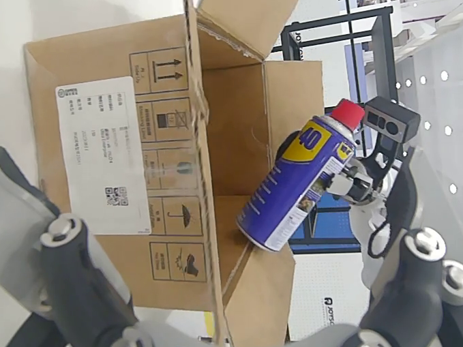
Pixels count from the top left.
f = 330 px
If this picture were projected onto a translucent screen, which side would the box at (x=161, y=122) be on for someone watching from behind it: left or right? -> right
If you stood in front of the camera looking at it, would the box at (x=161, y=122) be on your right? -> yes
